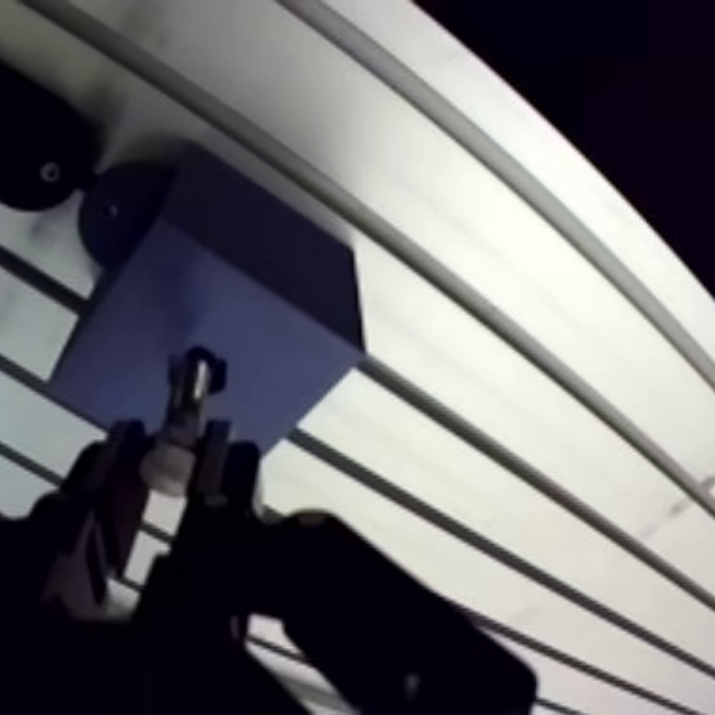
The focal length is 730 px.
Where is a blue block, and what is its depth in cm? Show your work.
Position in the image: (234, 284)
Opposite edges: (121, 268), (320, 397)
Apparent size = sqrt((320 - 121)^2 + (397 - 268)^2) = 237 px
Real size ≈ 7.3 cm
Depth = focal length * real size / apparent size = 730 * 7.3 / 237 = 22.5 cm
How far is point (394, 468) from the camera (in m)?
0.342
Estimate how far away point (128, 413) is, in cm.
23.2
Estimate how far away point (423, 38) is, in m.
0.227
